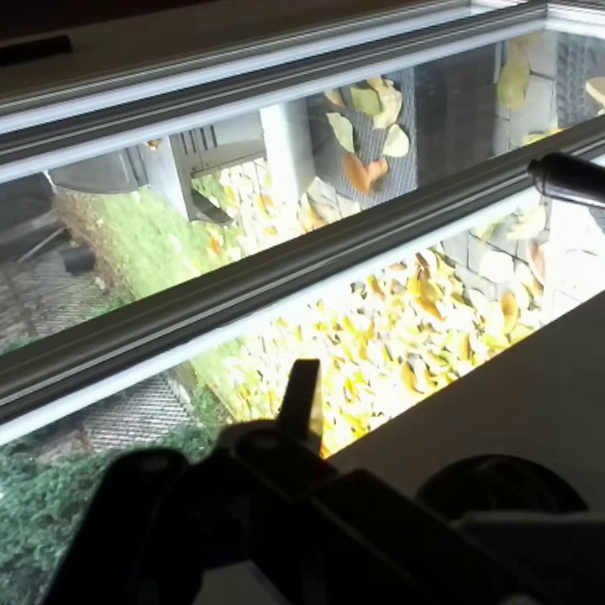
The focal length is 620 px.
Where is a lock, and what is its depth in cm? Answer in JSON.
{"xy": [501, 484], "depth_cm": 20.7}
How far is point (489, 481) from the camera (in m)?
0.210
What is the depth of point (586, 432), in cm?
23.9
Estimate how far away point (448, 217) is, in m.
0.438
